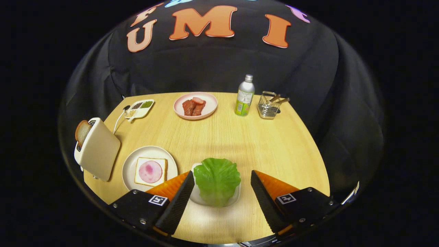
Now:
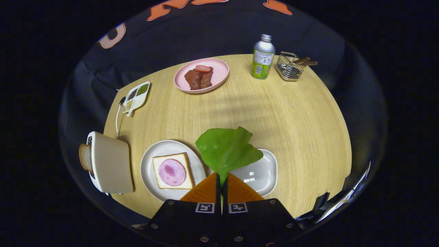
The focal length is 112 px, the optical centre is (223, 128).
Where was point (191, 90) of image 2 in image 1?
[184, 115]
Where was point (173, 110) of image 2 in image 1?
[166, 127]
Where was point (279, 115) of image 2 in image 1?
[249, 144]
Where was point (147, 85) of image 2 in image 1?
[151, 102]
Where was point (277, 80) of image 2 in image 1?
[256, 118]
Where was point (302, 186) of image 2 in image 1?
hidden
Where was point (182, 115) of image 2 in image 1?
[172, 132]
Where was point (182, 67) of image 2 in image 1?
[183, 96]
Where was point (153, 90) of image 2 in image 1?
[155, 108]
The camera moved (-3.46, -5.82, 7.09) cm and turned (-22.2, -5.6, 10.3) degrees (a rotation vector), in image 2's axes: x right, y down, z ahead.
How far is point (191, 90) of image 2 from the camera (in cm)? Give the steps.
Match in image 1: (184, 115)
Lens distortion: too large to triangulate
Depth ≈ 33.9 cm
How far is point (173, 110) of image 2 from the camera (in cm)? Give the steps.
Match in image 1: (166, 127)
Lens distortion: too large to triangulate
Depth ≈ 34.0 cm
